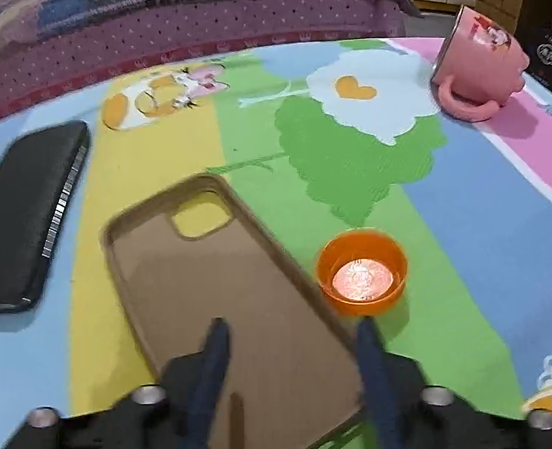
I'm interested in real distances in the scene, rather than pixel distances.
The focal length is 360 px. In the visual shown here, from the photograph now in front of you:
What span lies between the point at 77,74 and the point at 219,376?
3.391 ft

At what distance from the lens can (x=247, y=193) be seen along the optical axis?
205 millimetres

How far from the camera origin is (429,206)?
19.3 cm

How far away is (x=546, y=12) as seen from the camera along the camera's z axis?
130.2 cm

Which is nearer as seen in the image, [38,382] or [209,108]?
[38,382]

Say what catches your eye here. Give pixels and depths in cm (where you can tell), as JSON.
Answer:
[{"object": "pink mug", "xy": [479, 62], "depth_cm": 23.1}, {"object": "cartoon sheet", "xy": [468, 229], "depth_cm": 18.1}, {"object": "brown phone case", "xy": [232, 323]}, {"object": "orange cap", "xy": [361, 278], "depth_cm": 15.9}, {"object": "black phone", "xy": [19, 222], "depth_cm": 18.0}]

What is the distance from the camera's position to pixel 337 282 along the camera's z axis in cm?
15.9

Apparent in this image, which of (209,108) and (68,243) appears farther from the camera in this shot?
(209,108)

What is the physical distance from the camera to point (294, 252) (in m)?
0.176

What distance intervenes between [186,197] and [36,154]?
130 mm

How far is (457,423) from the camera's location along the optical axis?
0.060 meters

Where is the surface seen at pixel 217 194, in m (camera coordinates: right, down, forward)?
(-0.033, -0.017, 0.203)

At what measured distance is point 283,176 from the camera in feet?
0.697

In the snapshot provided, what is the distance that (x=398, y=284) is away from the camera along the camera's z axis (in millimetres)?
148

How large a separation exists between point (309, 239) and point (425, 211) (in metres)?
0.068

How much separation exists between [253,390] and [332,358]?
3.4cm

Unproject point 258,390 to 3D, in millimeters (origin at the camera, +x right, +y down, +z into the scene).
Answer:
(-7, 64, 130)

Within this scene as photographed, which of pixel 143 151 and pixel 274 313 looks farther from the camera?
pixel 143 151
